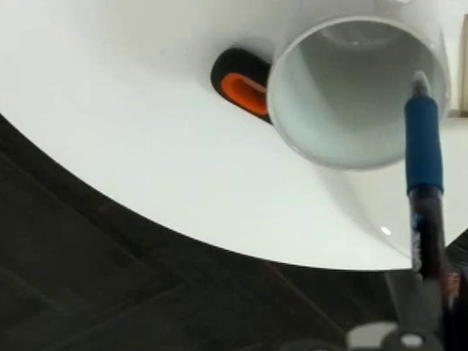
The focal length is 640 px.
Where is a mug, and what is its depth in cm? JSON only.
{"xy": [363, 37], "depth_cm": 39.7}
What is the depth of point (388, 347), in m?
0.126
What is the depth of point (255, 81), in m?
0.414
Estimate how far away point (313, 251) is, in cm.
56.5
